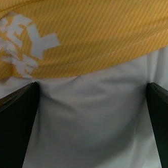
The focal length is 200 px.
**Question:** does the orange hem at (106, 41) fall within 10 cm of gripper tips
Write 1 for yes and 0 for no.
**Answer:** 1

